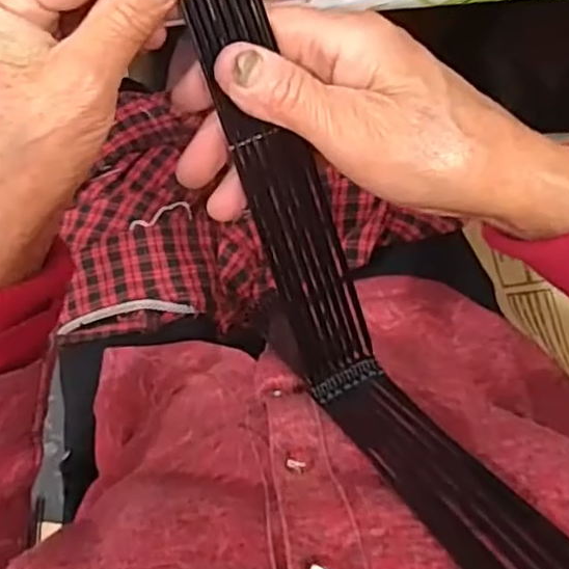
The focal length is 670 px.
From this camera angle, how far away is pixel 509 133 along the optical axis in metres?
0.252

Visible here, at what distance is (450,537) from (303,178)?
0.148 m

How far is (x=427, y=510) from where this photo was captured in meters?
0.255

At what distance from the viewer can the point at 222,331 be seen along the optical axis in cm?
55.7

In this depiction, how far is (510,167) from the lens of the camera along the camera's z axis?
0.827 ft

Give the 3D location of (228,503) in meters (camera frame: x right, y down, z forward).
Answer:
(-0.024, 0.083, 0.279)

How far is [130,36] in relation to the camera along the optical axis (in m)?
0.230

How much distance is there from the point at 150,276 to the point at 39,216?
0.320 meters

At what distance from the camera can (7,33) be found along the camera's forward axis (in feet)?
0.701

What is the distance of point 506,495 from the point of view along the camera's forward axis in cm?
25.0

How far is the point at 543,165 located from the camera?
0.835 feet

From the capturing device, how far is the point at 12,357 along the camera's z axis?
10.97 inches

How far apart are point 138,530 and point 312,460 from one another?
0.271 ft

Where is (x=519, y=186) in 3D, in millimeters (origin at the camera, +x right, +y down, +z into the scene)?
(81, -37, 254)

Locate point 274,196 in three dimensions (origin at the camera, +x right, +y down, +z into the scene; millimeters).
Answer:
(-6, -41, 303)
